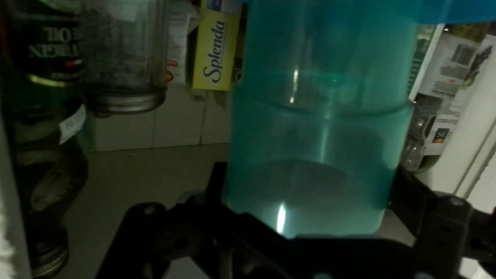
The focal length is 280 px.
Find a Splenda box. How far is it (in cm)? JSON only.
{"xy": [216, 46], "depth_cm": 32.4}
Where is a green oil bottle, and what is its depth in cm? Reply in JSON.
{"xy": [43, 116], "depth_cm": 13.3}
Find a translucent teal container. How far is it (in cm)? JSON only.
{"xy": [317, 135], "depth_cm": 12.5}
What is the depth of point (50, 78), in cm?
12.9
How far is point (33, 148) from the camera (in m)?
0.14
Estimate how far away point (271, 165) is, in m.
0.13
